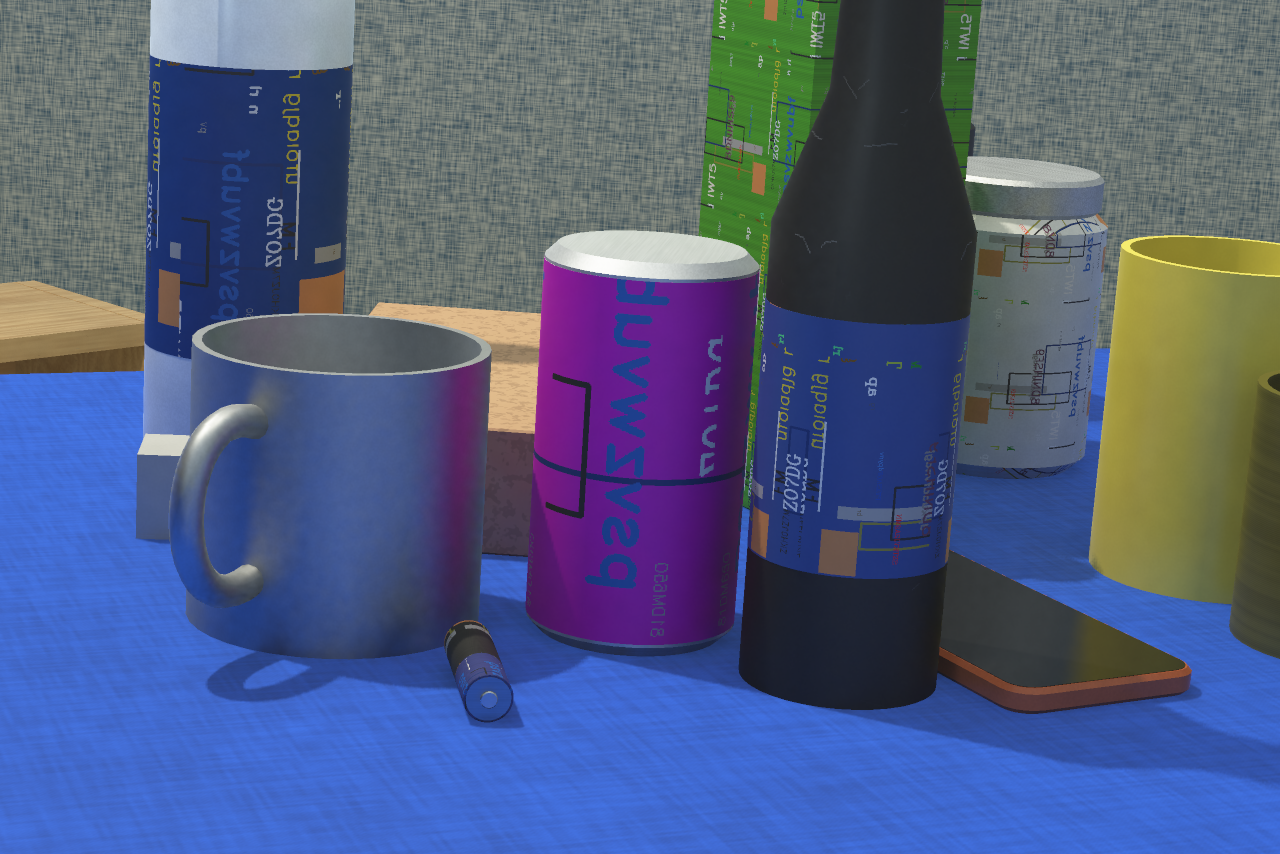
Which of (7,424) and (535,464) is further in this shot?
(7,424)

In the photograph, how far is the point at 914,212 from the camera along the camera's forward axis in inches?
29.55

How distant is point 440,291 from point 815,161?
317.2cm

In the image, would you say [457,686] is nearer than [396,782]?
No

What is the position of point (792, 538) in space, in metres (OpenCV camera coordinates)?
(0.044, 0.032, 0.774)

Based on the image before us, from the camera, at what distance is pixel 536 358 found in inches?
40.09

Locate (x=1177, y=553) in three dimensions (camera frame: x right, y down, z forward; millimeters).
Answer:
(183, 43, 911)

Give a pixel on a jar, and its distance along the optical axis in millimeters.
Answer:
(1031,316), 1042 millimeters

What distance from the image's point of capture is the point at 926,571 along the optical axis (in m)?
0.78

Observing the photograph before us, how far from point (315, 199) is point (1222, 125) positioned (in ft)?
9.98

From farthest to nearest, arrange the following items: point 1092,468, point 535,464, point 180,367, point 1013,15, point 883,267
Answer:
point 1013,15, point 1092,468, point 180,367, point 535,464, point 883,267

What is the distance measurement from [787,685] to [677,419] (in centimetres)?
8.5

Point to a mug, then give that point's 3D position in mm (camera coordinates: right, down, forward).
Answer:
(332, 484), at (-90, 17, 783)

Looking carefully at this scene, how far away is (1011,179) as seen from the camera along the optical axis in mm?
1037

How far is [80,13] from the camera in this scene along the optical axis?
3816mm

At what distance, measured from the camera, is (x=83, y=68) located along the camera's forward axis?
3834 mm

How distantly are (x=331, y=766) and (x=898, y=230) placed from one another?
0.22 metres

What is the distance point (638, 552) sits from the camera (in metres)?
0.80

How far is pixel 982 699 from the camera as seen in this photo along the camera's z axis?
0.80 m
